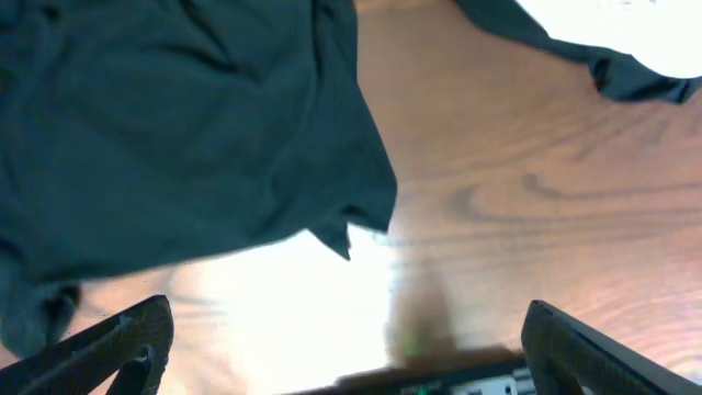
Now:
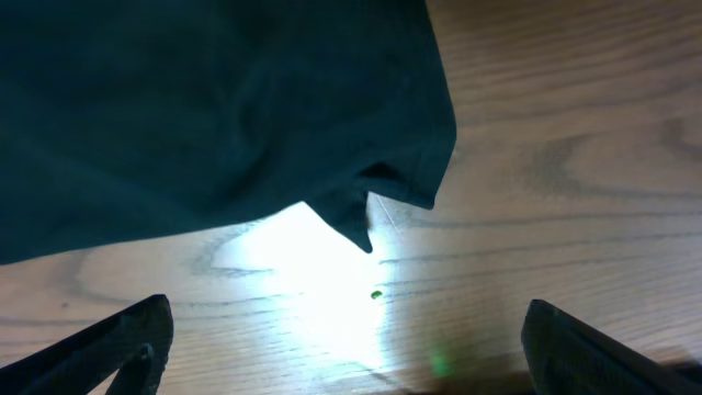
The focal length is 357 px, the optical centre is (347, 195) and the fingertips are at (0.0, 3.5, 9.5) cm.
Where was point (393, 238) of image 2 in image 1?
[364, 253]
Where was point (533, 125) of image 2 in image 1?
[444, 180]
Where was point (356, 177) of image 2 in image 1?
[339, 216]
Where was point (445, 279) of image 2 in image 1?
[401, 280]
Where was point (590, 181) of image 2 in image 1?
[486, 213]
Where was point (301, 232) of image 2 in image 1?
[304, 250]
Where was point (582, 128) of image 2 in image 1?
[475, 181]
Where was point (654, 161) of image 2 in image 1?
[523, 199]
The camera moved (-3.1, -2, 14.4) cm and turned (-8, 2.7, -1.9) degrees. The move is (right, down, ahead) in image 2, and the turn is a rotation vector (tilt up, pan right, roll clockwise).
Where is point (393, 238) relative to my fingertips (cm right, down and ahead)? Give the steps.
Same point in image 1: (364, 253)
Lens distortion: small
Without the rotation = (364, 253) rotated by (8, -2.7, 1.9) degrees = (346, 203)
Disparity in x = 346 - 393 = -47 px
Pixels from centre = 346 - 347 = -1 px
Depth = (focal length * move right - pixels from centre * move ahead) / disparity = (357 * (-3.1) - (-1) * 14.4) / (-47) = (-1106.7 - (-14.4)) / (-47) = -1092.3 / (-47) = 23.2 cm
Right of the camera = (x - centre x) * depth / focal length = (393 - 347) * 23.2 / 357 = 3.0 cm
Down from the camera = (y - centre y) * depth / focal length = (238 - 195) * 23.2 / 357 = 2.8 cm
From the fingertips = (right, down, depth) - fingertips = (3.0, 2.8, 23.2) - (0.0, 3.5, 9.5) = (3.0, -0.7, 13.7) cm
Between the fingers? no
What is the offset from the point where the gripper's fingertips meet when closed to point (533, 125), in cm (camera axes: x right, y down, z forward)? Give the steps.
Same point in image 1: (444, 180)
Lens distortion: small
Without the rotation = (444, 180) rotated by (8, -2.7, 1.9) degrees = (429, 133)
Disparity in x = 429 - 533 = -104 px
Pixels from centre = 429 - 347 = 82 px
Depth = (focal length * move right - pixels from centre * move ahead) / disparity = (357 * (-3.1) - 82 * 14.4) / (-104) = (-1106.7 - 1180.8) / (-104) = -2287.5 / (-104) = 22.0 cm
Right of the camera = (x - centre x) * depth / focal length = (533 - 347) * 22.0 / 357 = 11.5 cm
Down from the camera = (y - centre y) * depth / focal length = (125 - 195) * 22.0 / 357 = -4.3 cm
From the fingertips = (right, down, depth) - fingertips = (11.5, -4.3, 22.0) - (0.0, 3.5, 9.5) = (11.5, -7.8, 12.5) cm
Between the fingers? no
